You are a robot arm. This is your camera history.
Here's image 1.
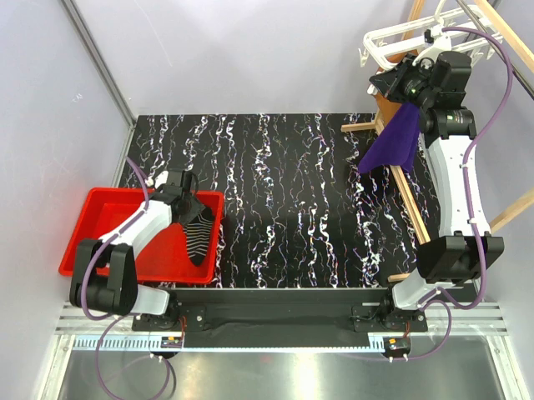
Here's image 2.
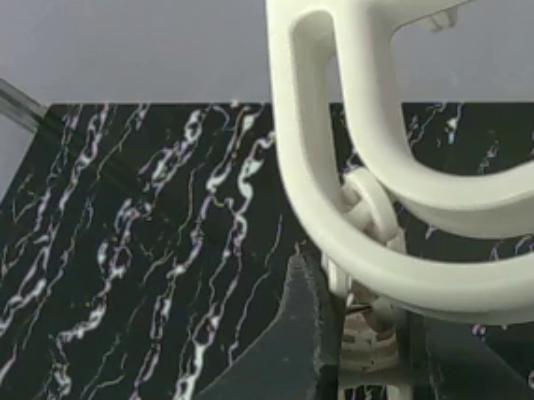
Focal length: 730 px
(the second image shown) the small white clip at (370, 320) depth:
119 mm
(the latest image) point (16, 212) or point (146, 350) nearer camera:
Point (146, 350)
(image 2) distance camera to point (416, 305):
99 mm
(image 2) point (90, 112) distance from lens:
972 mm
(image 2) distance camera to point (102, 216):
868 mm
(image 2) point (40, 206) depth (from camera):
937 mm
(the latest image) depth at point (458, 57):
600 mm
